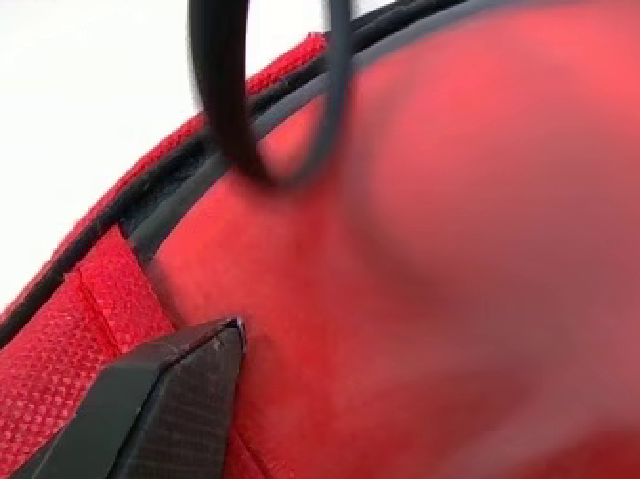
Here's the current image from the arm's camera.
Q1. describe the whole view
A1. Close-up of a red item, likely a fabric bag or case, with dark trim along its curved edge, against a plain white background. A blurry black loop hangs in at the top and a dark gripper finger reaches in from the lower left. The right side is a smooth, out-of-focus red surface.

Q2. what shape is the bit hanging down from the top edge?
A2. U-shaped loop

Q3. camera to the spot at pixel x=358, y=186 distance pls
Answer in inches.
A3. 4.5

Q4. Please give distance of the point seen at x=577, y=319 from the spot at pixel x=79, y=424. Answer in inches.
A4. 2.5

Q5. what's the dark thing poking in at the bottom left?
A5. Probably a gripper finger

